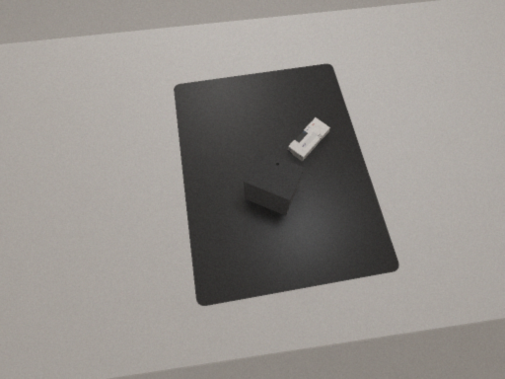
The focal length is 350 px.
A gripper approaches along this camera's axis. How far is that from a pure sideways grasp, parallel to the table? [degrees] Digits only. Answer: 67
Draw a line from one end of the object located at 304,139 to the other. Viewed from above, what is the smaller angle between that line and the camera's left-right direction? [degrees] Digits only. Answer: 49
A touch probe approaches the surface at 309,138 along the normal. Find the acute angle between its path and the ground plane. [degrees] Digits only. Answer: 90
